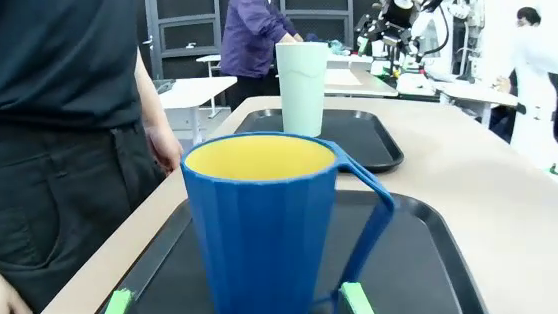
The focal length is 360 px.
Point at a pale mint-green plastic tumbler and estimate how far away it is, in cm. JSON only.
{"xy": [301, 60], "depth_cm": 53.9}
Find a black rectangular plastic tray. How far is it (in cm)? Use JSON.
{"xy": [359, 132], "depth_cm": 62.5}
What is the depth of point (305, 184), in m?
0.15
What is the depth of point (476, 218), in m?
0.33
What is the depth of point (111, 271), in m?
0.29
